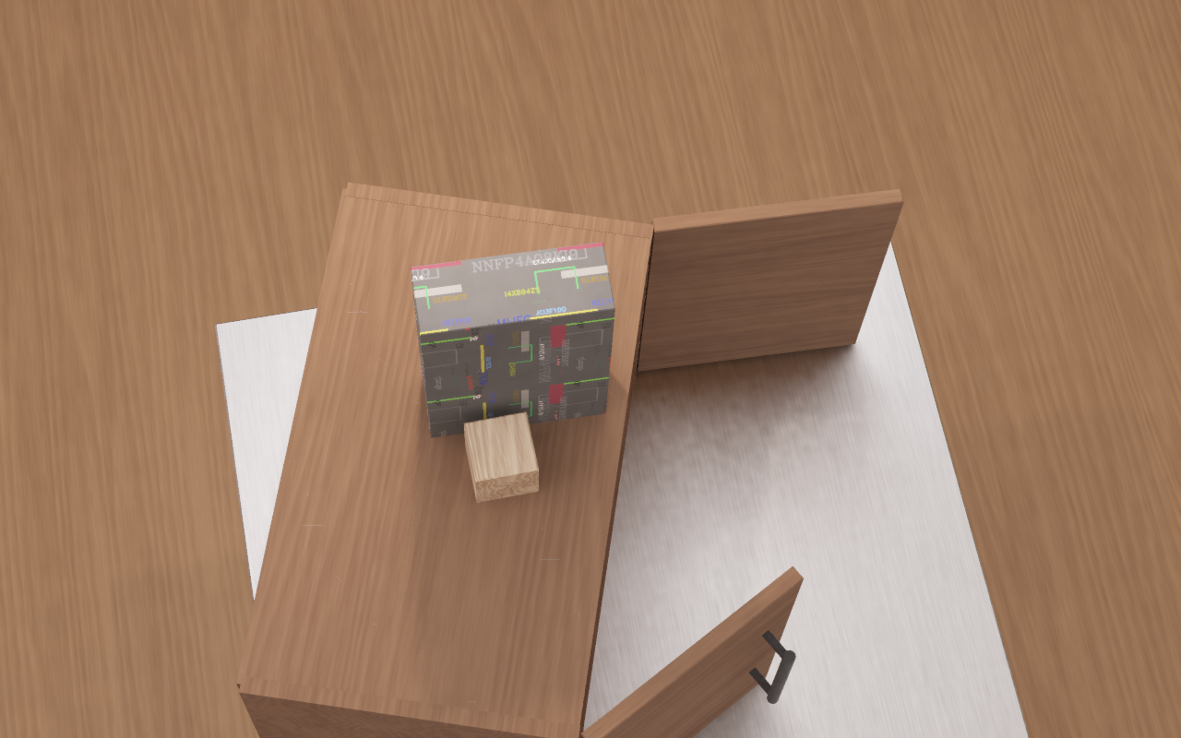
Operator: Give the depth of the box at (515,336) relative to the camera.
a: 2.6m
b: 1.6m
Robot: b: 1.6m
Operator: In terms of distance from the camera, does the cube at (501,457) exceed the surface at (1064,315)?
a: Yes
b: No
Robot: b: No
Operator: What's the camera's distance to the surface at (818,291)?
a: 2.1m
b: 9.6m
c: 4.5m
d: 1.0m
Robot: a: 2.1m
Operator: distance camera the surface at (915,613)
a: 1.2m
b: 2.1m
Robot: b: 2.1m
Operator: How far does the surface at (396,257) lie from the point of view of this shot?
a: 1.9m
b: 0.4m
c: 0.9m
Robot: a: 1.9m
